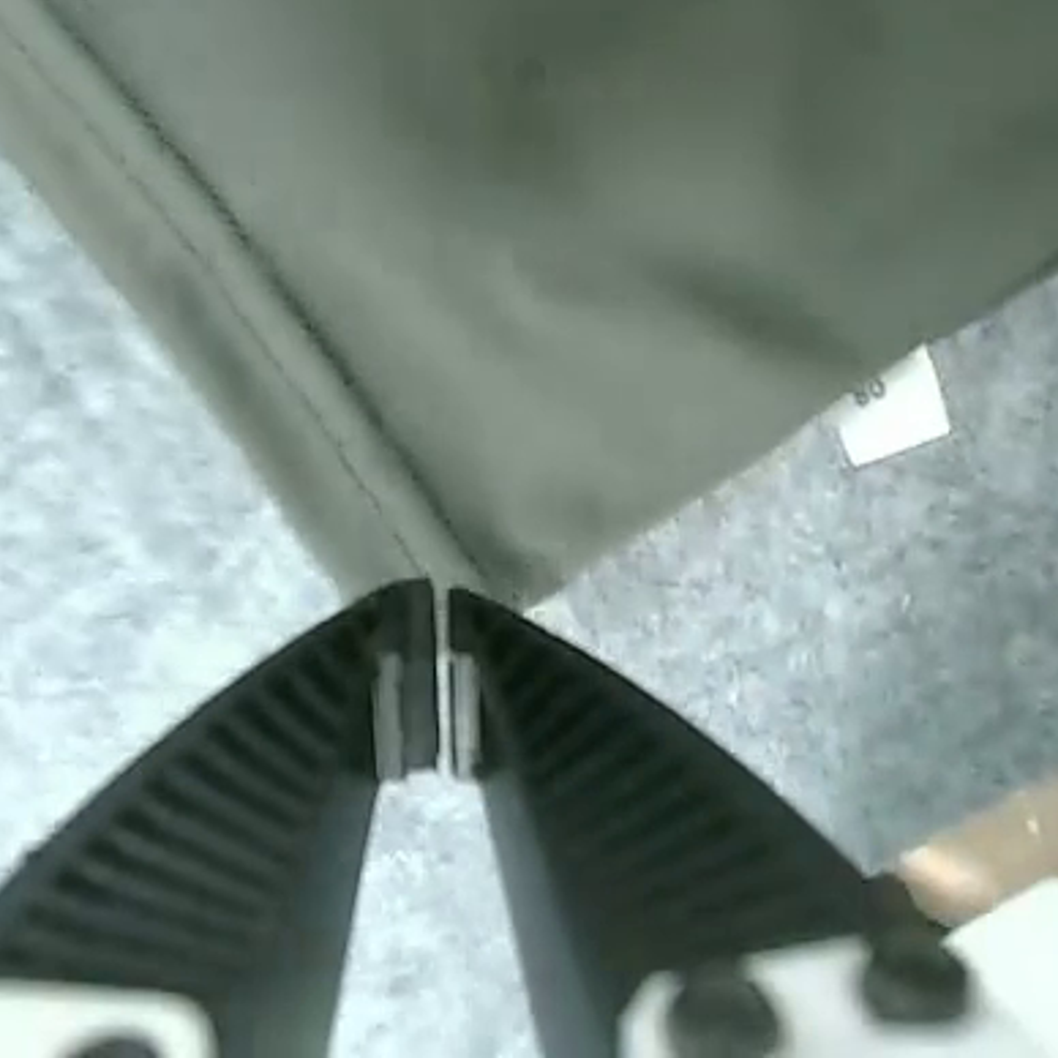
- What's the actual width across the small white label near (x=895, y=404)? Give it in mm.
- The width across the small white label near (x=895, y=404) works out to 17 millimeters.
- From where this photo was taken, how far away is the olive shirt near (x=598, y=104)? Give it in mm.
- From where the picture was taken, the olive shirt near (x=598, y=104) is about 161 millimeters away.
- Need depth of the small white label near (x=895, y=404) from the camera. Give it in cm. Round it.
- The distance from the camera to the small white label near (x=895, y=404) is 19 centimeters.
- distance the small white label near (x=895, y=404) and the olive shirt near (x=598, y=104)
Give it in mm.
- Going straight from the small white label near (x=895, y=404) to the olive shirt near (x=598, y=104) covers 69 millimeters.
